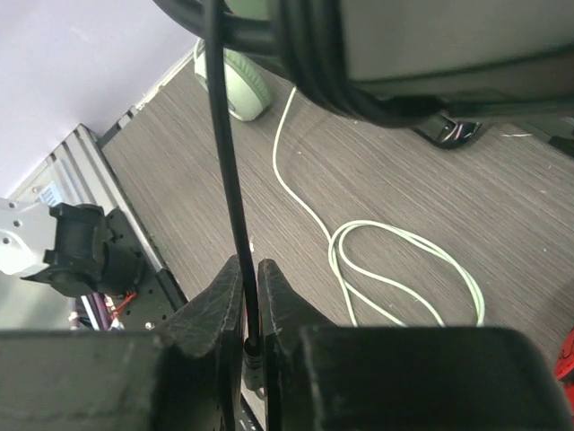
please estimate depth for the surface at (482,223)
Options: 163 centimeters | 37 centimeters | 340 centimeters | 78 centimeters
37 centimeters
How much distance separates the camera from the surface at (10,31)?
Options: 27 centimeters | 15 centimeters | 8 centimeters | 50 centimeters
50 centimeters
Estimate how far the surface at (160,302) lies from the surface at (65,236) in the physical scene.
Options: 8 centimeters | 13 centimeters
13 centimeters
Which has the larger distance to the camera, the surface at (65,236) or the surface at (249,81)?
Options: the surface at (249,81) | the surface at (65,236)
the surface at (249,81)
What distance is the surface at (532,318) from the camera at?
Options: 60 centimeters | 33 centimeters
33 centimeters
